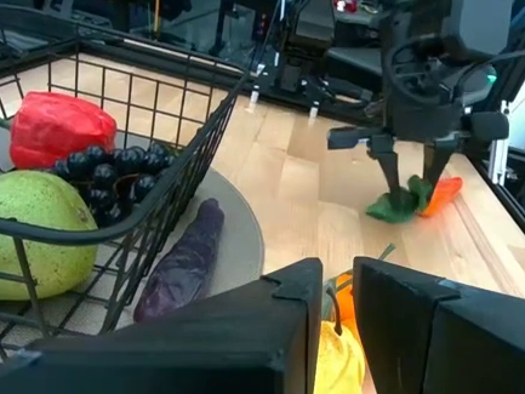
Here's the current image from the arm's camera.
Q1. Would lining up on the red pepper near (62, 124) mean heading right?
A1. nope

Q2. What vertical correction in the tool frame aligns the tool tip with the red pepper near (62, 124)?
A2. 1.5 centimeters up

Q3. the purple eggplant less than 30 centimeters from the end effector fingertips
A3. yep

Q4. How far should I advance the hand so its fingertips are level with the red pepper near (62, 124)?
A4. 21.5 centimeters

